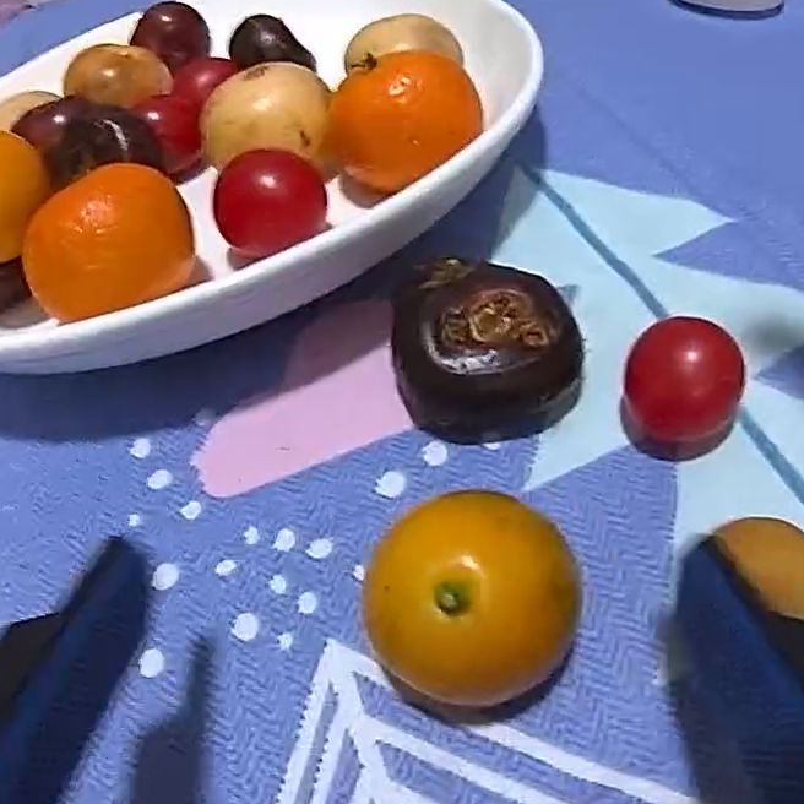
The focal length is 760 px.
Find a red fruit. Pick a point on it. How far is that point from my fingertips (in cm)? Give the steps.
Where the fingertips would meet: pixel (409, 546), depth ≈ 13.1 cm
Red fruit: pixel (683, 379), depth ≈ 14.8 cm
Forward = object depth - fingertip depth = 14.8 - 13.1 = 1.7 cm
Right of the fingertips ≈ 5.6 cm
Down from the fingertips ≈ -2.9 cm
Straight-line distance = sqrt(forward^2 + right^2 + down^2) = sqrt(1.7^2 + 5.6^2 + (-2.9)^2) = 6.5 cm
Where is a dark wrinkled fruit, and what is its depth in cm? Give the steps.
Location: (487, 348)
Edge pixels: (392, 350), (584, 350)
Apparent size = 584 - 392 = 192 px
Actual size ≈ 4.3 cm
Distance = focal length * actual size / apparent size = 760 * 4.3 / 192 = 17.0 cm
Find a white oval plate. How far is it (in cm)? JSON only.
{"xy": [496, 33], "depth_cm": 26.1}
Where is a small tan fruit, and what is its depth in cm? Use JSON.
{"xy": [778, 566], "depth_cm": 11.2}
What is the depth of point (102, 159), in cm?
21.7
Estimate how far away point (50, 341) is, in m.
0.16
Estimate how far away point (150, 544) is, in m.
0.16
